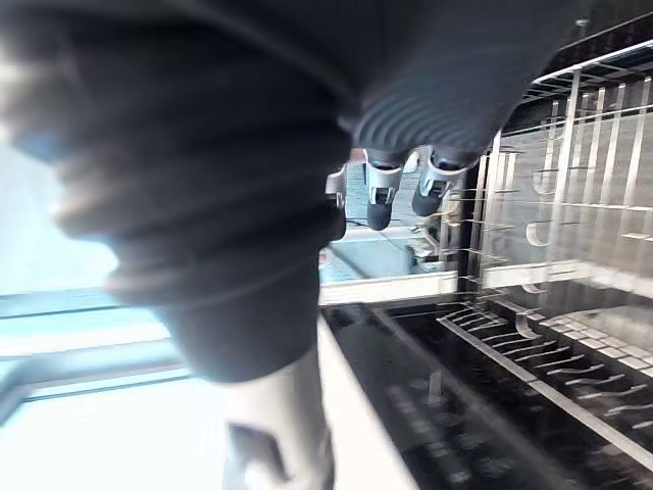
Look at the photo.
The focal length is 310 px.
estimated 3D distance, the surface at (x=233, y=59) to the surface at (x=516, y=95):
58mm
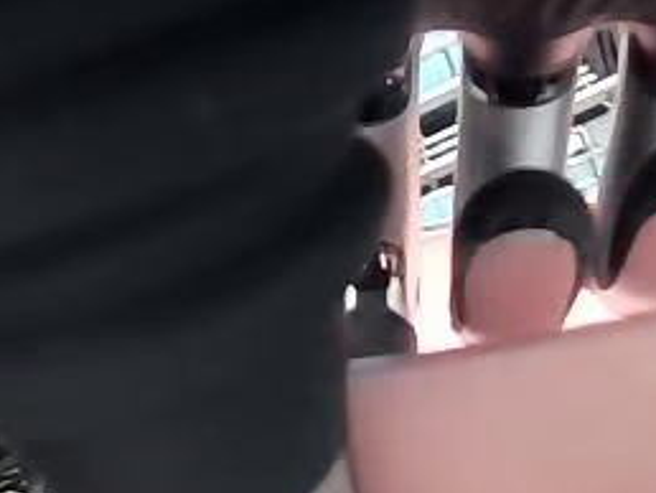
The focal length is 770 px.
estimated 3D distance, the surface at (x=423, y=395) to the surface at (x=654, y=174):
47mm
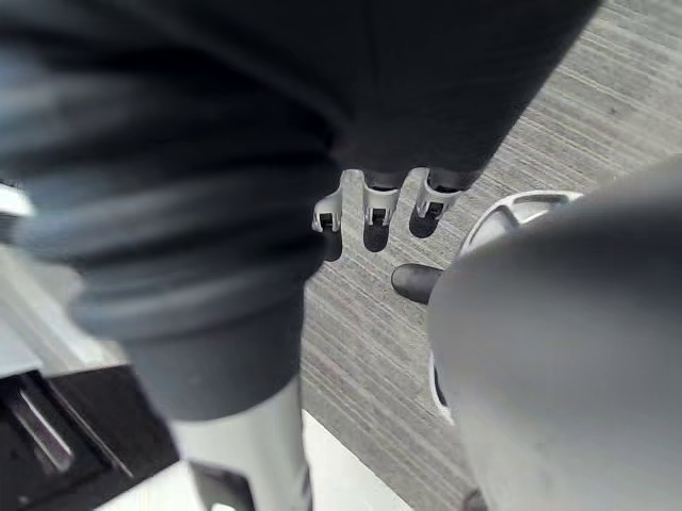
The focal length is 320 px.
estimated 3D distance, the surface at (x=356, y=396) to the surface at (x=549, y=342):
610mm
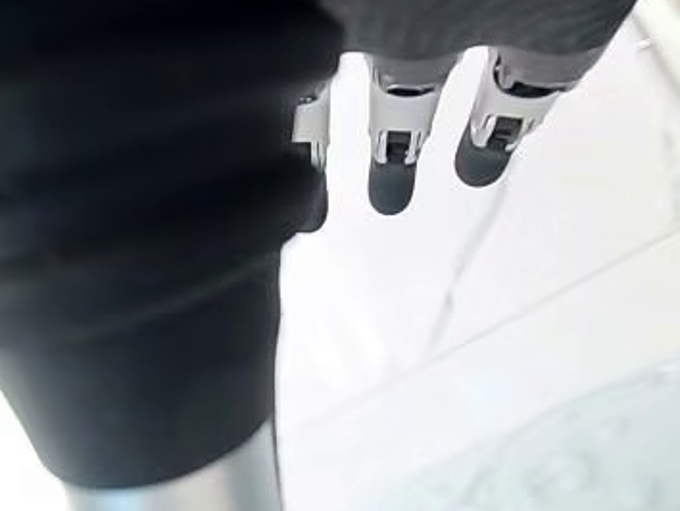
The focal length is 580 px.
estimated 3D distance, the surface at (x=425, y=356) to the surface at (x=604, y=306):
173mm
